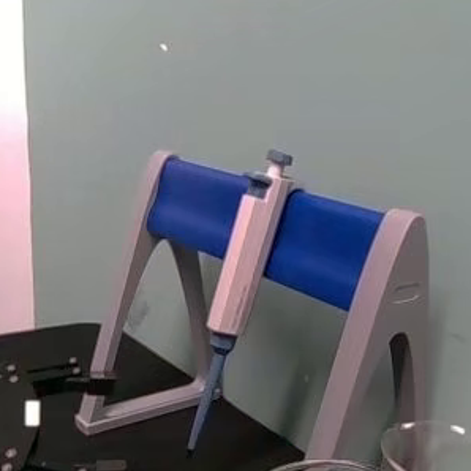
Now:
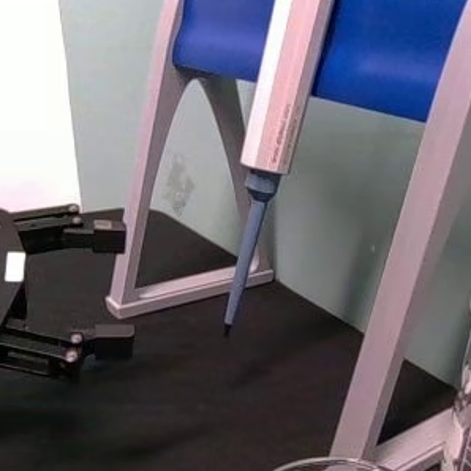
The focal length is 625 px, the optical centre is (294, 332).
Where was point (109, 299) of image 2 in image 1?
[78, 417]
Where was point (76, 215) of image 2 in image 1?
[76, 366]
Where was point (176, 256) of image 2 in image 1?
[135, 376]
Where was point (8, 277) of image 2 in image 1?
[28, 422]
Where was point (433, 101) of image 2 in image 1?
[354, 297]
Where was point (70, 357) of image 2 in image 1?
out of view
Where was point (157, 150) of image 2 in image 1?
[129, 295]
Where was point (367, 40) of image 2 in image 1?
[306, 244]
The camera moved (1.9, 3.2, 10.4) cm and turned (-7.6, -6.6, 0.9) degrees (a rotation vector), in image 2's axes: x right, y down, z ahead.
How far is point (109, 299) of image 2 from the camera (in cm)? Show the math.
In image 1: (78, 417)
Lens distortion: small
Without the rotation = (78, 417) rotated by (7.6, 6.6, -0.9) degrees = (158, 335)
Parallax in x = 158 - 109 = 49 px
Pixels from centre = 158 - 294 = -136 px
Depth = (focal length × move right - pixels from centre × move ahead) / parallax = (625 × 1.9 - (-136) × 10.4) / 49 = (1187.5 - (-1414.4)) / 49 = 2601.9 / 49 = 53.1 cm
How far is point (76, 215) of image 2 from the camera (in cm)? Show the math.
In image 1: (76, 366)
Lens distortion: small
Without the rotation = (76, 366) rotated by (7.6, 6.6, -0.9) degrees = (154, 286)
Parallax in x = 154 - 76 = 78 px
Pixels from centre = 154 - 294 = -140 px
Depth = (focal length × move right - pixels from centre × move ahead) / parallax = (625 × 1.9 - (-140) × 10.4) / 78 = (1187.5 - (-1456)) / 78 = 2643.5 / 78 = 33.9 cm
